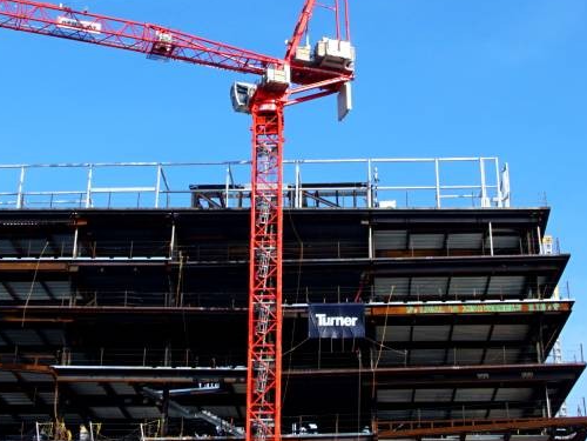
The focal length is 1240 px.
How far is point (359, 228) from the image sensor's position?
6839 cm

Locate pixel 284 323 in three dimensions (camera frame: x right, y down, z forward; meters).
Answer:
(-0.48, 5.40, 64.66)

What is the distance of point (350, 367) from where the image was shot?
216ft

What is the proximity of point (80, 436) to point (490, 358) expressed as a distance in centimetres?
2280

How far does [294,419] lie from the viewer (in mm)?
66199

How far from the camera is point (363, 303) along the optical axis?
207ft

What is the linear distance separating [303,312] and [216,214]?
8198 mm

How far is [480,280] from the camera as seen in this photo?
2660 inches

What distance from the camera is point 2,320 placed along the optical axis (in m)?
64.2

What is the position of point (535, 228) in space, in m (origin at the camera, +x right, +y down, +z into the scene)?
(13.32, 0.46, 68.31)

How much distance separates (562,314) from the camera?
210 feet

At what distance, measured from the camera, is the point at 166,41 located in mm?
68342

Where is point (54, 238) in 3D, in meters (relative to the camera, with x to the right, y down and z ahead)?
(-13.33, 0.98, 69.00)

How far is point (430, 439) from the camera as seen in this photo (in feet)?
209

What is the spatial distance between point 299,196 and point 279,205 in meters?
6.28

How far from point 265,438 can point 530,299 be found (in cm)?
1661

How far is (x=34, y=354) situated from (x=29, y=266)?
18.8 ft

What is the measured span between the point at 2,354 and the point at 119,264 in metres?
8.62
